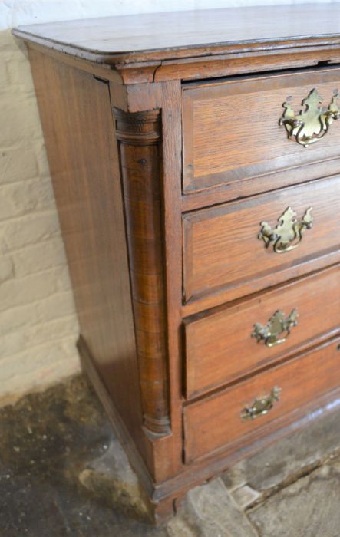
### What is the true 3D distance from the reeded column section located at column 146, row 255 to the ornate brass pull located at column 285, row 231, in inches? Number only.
10.9

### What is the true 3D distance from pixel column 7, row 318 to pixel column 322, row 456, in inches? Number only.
33.0

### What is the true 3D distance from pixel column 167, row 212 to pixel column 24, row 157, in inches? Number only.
22.0

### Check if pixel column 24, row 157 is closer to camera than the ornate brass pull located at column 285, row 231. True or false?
false

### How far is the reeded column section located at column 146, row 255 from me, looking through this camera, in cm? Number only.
123.7

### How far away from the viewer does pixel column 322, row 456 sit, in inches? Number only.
67.5

